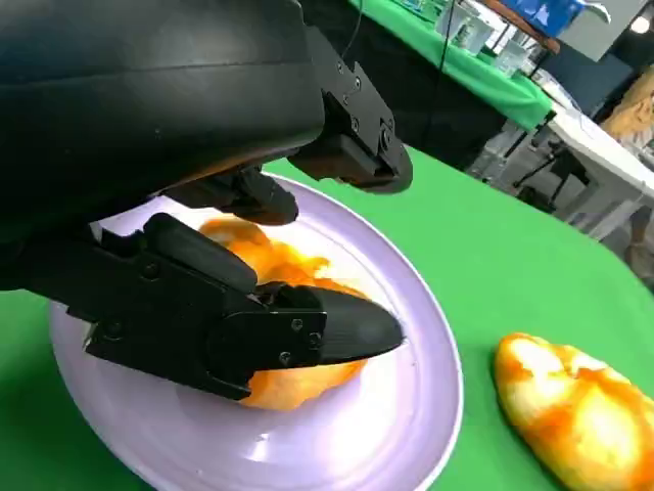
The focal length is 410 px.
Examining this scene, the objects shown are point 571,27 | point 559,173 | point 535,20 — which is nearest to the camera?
point 535,20

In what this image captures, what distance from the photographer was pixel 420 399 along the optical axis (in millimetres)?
207

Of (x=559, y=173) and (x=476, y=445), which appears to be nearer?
(x=476, y=445)

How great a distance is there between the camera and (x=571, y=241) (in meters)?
0.536

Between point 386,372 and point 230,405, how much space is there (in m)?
0.086

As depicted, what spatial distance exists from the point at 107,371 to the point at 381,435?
11.9cm

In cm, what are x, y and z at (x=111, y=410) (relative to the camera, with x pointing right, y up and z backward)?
(-7.5, -5.6, -13.5)

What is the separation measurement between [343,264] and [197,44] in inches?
8.01

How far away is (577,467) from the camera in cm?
21.0

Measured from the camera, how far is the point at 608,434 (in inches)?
8.27

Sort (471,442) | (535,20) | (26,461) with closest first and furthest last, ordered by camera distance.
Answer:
(26,461)
(471,442)
(535,20)

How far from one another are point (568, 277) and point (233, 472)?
0.420m

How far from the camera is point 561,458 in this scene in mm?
214

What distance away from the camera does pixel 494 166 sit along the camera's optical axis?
91.8 centimetres

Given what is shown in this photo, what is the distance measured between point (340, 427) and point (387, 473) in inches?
1.06

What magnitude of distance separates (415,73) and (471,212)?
454mm

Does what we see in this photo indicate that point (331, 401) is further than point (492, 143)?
No

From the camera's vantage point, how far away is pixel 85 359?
13.8cm

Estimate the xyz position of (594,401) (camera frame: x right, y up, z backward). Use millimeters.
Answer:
(145, -86, -220)

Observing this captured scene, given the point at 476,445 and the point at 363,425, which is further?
the point at 476,445

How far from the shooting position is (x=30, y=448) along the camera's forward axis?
12.8 centimetres

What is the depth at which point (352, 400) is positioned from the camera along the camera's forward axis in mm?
192

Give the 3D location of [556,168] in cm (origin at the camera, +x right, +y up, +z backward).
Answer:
(154.6, 54.6, -276.0)
